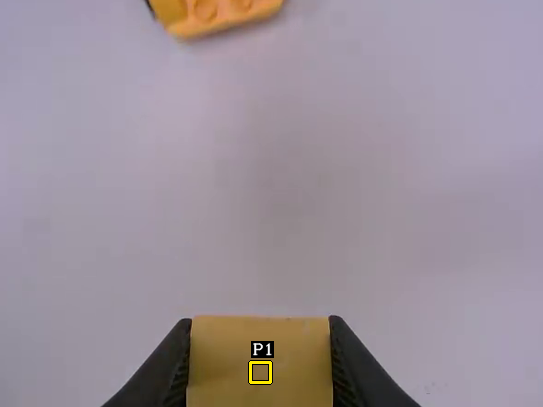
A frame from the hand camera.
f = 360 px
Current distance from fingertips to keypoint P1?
17mm.
